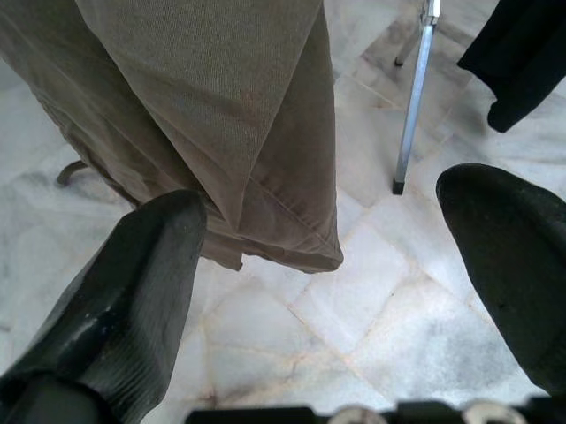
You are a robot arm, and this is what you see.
[request] When you look at this picture and think about how far things are from the camera, which would you say is nearer, the spot at pixel <459, 325> or the spot at pixel <27, 223>?
[reply] the spot at pixel <459, 325>
[request] Guess how far the spot at pixel <35, 251> is from the lens.
[reply] 83.2cm
[request] How much is the distance from the spot at pixel <397, 271> to the spot at pixel <196, 328>?
[reply] 44.6cm
